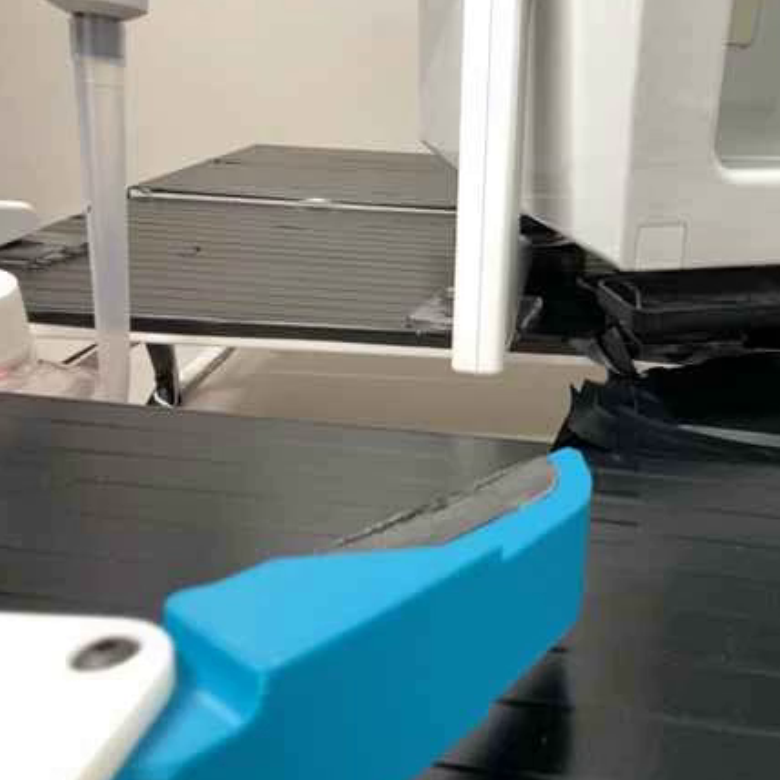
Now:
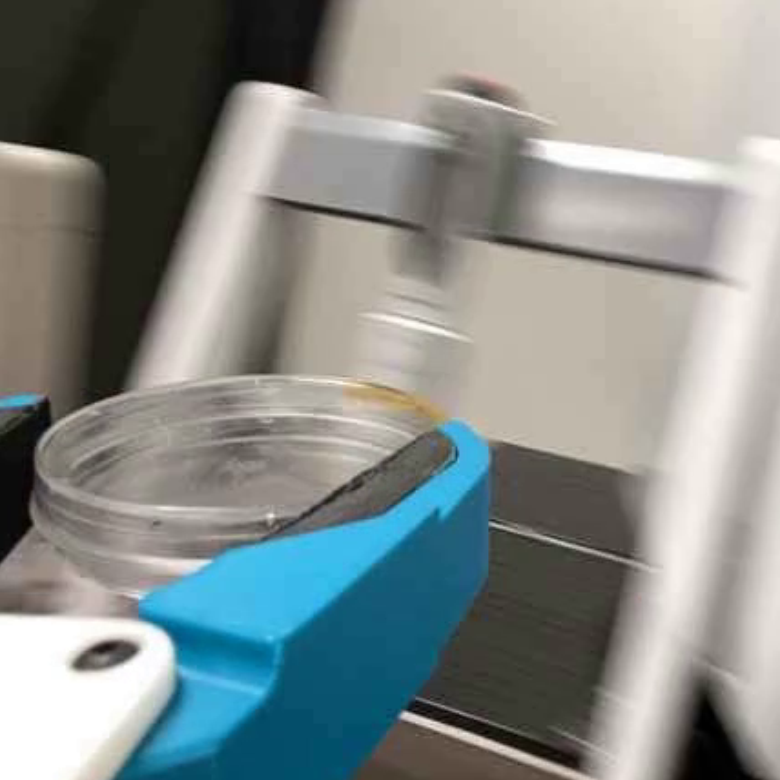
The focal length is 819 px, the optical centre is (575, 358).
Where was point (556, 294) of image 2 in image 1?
out of view
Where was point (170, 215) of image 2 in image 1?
out of view
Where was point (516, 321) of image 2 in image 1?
[255, 25]
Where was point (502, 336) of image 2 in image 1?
[242, 46]
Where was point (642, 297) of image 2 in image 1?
out of view
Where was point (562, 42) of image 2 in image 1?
out of view
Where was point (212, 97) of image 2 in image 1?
out of view
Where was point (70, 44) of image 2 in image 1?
out of view
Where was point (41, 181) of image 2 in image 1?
out of view
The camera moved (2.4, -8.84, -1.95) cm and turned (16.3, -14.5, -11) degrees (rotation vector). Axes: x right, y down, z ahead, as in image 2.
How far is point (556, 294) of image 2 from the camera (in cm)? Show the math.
In image 1: out of view, so can't triangulate
Depth ≈ 116.5 cm
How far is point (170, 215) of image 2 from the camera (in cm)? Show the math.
In image 1: out of view, so can't triangulate
Depth ≈ 108.2 cm
